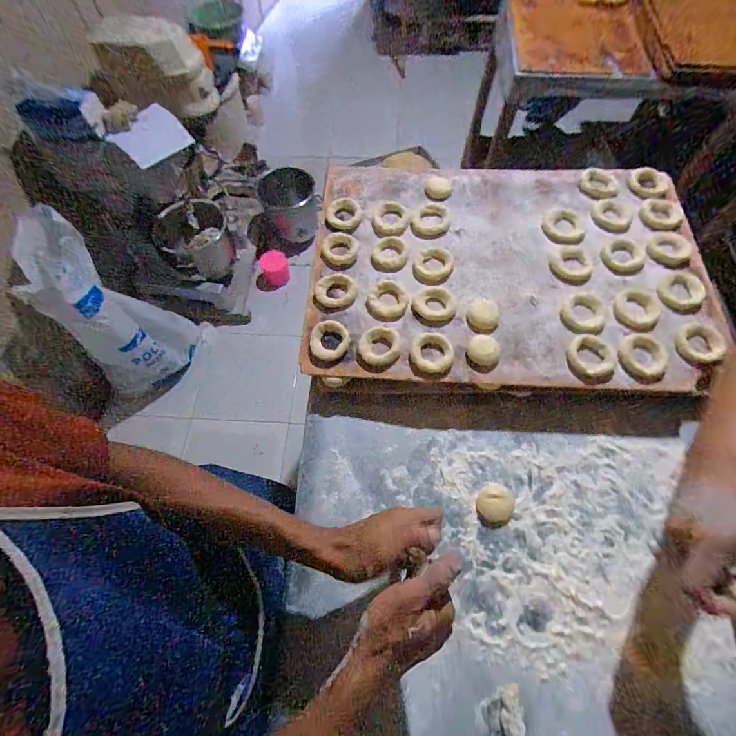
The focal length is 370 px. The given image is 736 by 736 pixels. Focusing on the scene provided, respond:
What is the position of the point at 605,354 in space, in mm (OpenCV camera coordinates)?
(334, -20, 520)

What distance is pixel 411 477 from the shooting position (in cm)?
51.2

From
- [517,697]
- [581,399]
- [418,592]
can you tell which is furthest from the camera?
[581,399]

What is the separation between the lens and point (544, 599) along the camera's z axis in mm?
445

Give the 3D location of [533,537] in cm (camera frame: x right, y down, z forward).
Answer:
(21.3, 21.8, 47.6)

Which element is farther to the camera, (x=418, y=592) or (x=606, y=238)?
(x=606, y=238)

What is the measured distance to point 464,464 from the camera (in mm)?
517

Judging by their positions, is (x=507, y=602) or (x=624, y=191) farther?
(x=624, y=191)

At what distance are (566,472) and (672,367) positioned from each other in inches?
8.24

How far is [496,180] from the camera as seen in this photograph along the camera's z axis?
0.691 m

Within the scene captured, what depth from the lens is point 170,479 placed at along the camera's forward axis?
0.367 meters

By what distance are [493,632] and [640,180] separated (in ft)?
2.501

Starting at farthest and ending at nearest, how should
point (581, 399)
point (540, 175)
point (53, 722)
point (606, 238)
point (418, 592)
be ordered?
1. point (540, 175)
2. point (606, 238)
3. point (581, 399)
4. point (418, 592)
5. point (53, 722)

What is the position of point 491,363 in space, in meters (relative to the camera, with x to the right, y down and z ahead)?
(0.174, -0.006, 0.522)

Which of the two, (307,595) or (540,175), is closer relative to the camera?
(307,595)

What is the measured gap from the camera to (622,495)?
500 millimetres

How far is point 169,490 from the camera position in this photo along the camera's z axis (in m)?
0.361

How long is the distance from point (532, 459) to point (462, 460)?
0.315ft

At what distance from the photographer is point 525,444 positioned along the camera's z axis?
0.521 metres

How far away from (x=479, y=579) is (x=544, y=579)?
3.11 inches

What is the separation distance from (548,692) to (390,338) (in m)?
0.454

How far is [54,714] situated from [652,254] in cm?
80.4

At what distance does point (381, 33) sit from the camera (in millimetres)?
348
